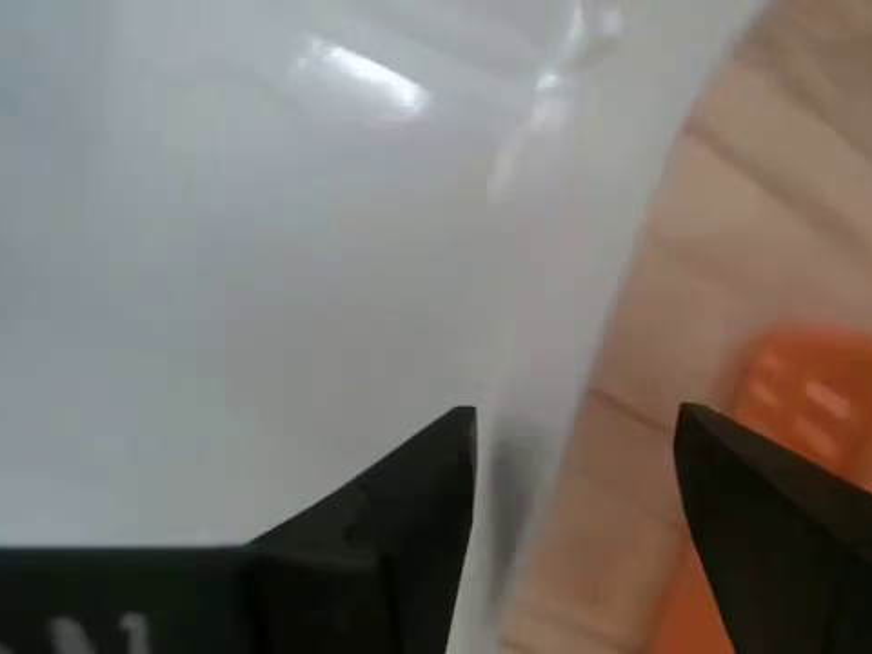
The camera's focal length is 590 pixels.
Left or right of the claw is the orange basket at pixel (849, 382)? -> Right for the orange basket at pixel (849, 382).
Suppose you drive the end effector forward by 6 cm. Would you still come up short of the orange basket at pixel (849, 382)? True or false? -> false
